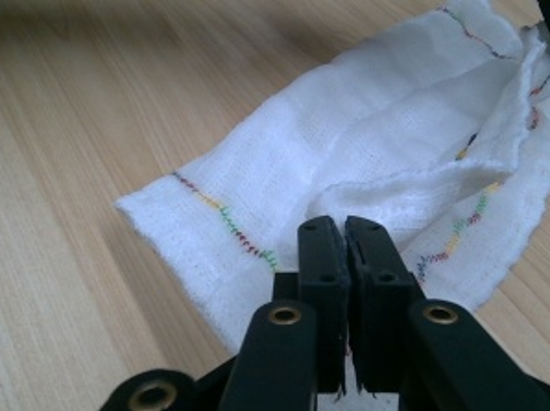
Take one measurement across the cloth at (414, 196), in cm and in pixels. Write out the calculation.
Real size: about 14.8 cm
Edge pixels: (325, 66), (484, 299)
Size in the image = sqrt((484 - 325)^2 + (299 - 66)^2) = 282 px
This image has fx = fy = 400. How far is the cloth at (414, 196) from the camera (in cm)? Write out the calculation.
Distance from the camera = focal length * real size / size in the image = 400 * 14.8 / 282 = 21.0 cm
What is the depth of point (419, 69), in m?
0.24
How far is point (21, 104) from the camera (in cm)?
18.8
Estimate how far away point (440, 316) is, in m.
0.07
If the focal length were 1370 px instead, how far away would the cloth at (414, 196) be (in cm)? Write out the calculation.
Distance from the camera = focal length * real size / size in the image = 1370 * 14.8 / 282 = 71.9 cm
